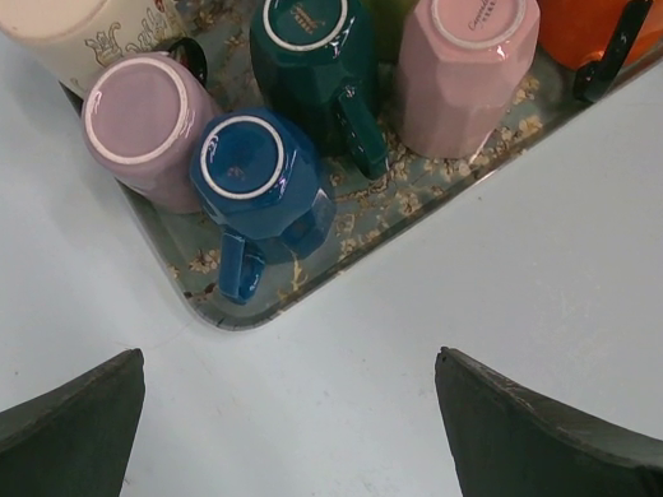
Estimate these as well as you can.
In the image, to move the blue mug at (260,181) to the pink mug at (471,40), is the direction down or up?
up

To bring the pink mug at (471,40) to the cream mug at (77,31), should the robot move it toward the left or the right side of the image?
left

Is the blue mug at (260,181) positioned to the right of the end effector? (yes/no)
no

